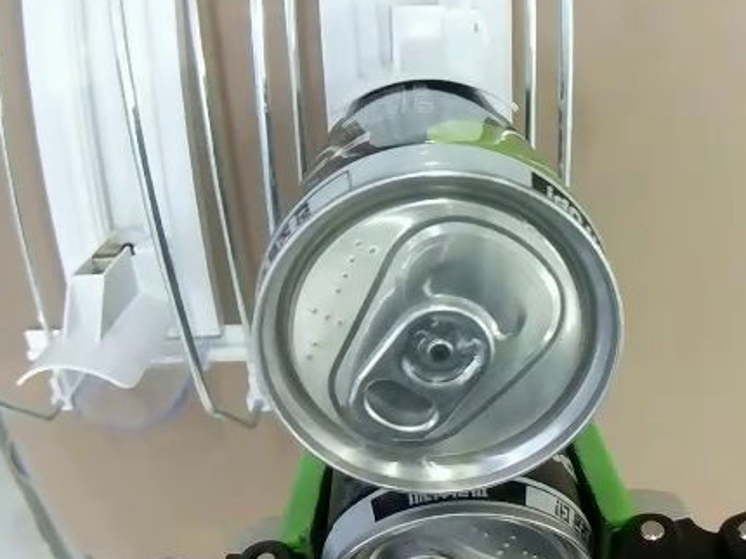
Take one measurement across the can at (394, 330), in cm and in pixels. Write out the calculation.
Physical span ~ 5.5 cm
Endpoints: (287, 423), (563, 186)
Apparent span = sqrt((563 - 287)**2 + (423 - 186)**2) = 364 px
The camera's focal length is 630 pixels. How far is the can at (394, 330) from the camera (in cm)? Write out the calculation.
Depth = focal length * physical span / apparent span = 630 * 5.5 / 364 = 9.5 cm
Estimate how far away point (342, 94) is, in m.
0.21
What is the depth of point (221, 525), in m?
0.30
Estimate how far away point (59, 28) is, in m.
0.19
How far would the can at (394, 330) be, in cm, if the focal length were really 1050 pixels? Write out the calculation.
Depth = focal length * physical span / apparent span = 1050 * 5.5 / 364 = 15.9 cm
